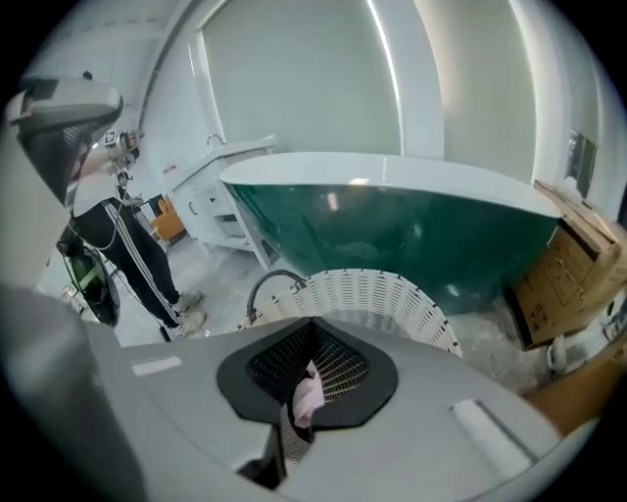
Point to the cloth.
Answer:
(307,395)

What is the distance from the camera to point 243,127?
3.351ft

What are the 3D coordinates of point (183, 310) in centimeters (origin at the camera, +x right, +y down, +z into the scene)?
(-89.8, 45.0, 77.7)

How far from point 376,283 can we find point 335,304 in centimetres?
11.6

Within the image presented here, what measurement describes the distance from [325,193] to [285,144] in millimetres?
1043

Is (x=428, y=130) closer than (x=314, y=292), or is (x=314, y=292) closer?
(x=314, y=292)

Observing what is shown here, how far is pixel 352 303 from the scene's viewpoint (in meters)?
0.355

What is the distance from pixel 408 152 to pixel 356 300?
768 mm

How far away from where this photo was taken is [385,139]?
2.417ft

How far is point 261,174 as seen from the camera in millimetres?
609

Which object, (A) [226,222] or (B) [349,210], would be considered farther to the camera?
(A) [226,222]

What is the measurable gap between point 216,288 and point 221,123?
4.971 feet

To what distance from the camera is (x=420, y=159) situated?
1.916 ft

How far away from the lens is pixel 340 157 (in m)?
0.738

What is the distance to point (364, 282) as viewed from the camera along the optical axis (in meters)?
0.318

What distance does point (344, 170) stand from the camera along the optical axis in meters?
0.747

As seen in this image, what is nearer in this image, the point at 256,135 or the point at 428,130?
the point at 428,130

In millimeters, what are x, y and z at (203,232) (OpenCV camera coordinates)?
(-1002, -109, 1158)
